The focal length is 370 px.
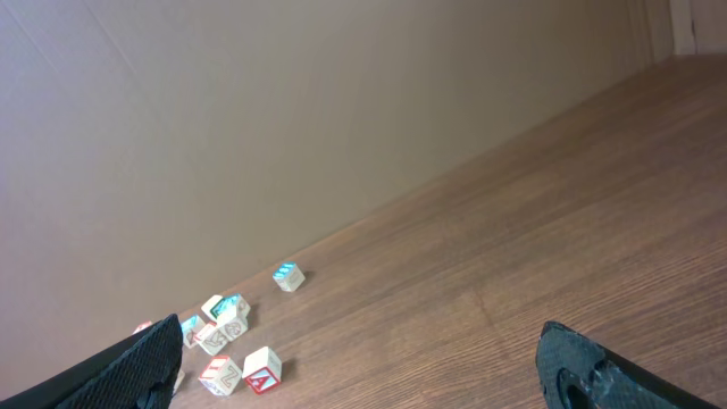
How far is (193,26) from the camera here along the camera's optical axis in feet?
1.694

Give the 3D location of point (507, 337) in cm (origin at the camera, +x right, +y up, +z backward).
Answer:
(12.1, -11.0, -30.0)

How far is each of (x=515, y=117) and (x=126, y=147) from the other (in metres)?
0.622

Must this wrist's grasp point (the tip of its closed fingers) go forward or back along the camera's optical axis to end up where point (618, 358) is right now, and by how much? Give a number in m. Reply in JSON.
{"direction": "back", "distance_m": 0.023}

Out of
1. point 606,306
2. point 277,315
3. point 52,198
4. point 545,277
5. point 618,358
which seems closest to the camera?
point 618,358

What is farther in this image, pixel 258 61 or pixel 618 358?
pixel 258 61

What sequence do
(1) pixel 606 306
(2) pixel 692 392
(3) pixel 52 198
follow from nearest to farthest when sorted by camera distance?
(2) pixel 692 392, (1) pixel 606 306, (3) pixel 52 198

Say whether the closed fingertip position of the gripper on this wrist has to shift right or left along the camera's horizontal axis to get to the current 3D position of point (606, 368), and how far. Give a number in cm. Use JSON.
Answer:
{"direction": "right", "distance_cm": 4.7}

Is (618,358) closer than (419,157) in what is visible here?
Yes

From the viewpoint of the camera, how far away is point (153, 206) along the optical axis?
1.992ft

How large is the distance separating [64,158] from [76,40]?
0.179 meters

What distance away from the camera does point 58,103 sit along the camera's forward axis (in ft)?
1.763

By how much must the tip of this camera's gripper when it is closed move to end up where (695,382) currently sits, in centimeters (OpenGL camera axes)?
(19.7, -7.0, -12.0)

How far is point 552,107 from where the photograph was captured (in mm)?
605

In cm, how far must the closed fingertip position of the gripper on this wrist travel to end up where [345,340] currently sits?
32.1

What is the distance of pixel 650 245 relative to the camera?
12.12 inches

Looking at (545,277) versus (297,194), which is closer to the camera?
(545,277)

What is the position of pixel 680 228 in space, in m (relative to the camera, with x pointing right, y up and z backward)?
(0.270, -0.021, -0.307)

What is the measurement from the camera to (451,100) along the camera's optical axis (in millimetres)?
584

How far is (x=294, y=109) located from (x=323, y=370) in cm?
37.7

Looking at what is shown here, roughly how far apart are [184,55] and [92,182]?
0.257 meters

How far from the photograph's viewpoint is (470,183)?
55.5 cm

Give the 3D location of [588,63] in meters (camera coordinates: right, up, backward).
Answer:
(0.366, 0.224, -0.582)

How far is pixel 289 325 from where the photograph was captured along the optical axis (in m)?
0.471

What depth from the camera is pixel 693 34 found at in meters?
0.559

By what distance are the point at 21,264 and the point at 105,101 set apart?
0.334 metres

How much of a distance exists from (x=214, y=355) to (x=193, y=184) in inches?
10.54
